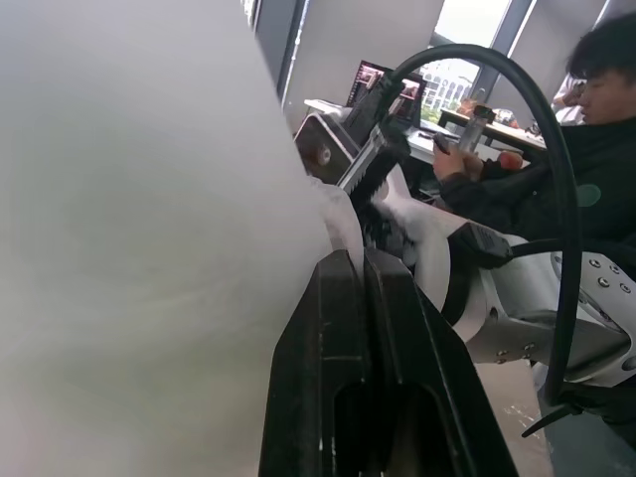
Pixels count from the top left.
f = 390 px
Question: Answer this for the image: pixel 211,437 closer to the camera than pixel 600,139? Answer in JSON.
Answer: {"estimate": true}

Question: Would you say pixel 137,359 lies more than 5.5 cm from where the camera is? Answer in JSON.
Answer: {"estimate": true}

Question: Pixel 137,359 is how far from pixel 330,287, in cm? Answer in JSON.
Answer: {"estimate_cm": 4.4}

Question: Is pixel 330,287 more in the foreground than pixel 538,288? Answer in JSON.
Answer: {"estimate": true}

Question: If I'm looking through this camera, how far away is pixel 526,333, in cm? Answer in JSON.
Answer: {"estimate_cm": 18.5}

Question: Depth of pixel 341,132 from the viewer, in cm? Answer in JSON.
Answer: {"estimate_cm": 14.8}

